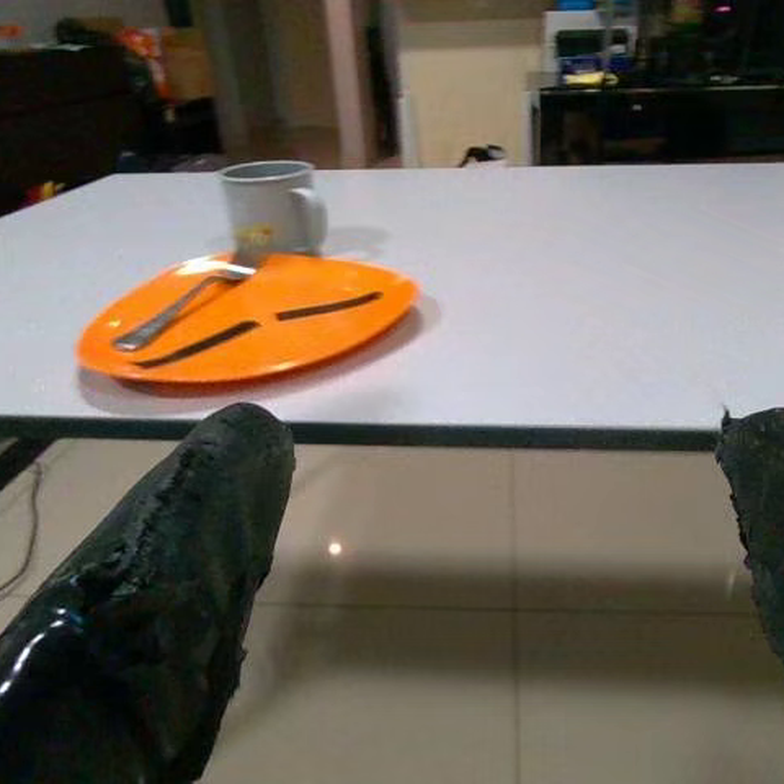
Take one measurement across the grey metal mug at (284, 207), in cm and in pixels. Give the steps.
Real span ~ 7.6 cm
Endpoints: (230, 218), (321, 201)
Span in the image = sqrt((321 - 230)**2 + (218 - 201)**2) = 93 px
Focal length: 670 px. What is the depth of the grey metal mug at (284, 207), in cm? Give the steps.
Distance = focal length * real span / span in the image = 670 * 7.6 / 93 = 54.8 cm
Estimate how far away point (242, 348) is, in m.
0.41
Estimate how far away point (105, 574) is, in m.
0.06
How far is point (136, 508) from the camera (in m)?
0.07
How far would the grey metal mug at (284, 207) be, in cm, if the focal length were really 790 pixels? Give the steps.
Distance = focal length * real span / span in the image = 790 * 7.6 / 93 = 64.6 cm
